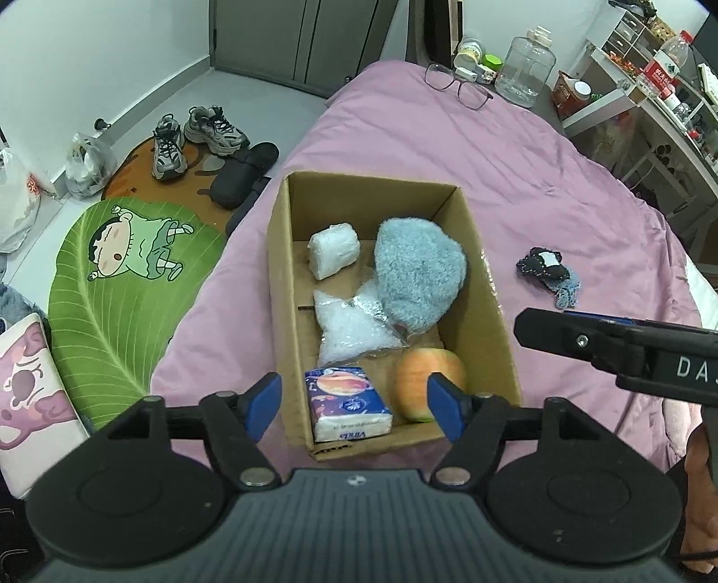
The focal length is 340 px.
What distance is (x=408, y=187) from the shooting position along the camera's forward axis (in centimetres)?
27.1

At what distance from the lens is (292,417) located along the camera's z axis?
0.646ft

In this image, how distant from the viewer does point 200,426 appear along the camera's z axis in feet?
0.284

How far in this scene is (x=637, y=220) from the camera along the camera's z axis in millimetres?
506

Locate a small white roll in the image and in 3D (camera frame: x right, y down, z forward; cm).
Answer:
(334, 249), at (-1.7, -4.2, 27.9)

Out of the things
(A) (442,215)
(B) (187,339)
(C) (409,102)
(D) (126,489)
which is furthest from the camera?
(C) (409,102)

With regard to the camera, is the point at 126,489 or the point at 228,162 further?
the point at 228,162

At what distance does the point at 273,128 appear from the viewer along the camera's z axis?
3.448 feet

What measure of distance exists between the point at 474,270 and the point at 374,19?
1.116 metres

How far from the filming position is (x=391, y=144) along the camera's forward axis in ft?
1.361

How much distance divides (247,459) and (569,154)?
0.717 meters

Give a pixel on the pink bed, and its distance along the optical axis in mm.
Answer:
[538,189], 454 mm

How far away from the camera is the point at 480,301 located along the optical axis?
0.255 meters

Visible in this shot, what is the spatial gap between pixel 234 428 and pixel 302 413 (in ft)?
0.350

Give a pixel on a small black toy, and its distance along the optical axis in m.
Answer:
[538, 265], 0.353 m

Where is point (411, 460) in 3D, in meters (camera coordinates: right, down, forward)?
(0.048, 0.138, 0.259)

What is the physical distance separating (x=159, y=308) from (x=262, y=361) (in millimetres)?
588

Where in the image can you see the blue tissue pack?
[348,401]

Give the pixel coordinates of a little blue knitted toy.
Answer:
(567, 292)

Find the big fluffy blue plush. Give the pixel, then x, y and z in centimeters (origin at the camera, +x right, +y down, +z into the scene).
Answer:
(417, 273), at (4.8, -2.0, 25.4)

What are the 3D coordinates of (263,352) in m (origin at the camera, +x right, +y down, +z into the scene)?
(-0.077, 0.044, 0.269)

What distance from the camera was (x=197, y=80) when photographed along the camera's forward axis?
3.668ft

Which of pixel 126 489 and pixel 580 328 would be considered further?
pixel 580 328
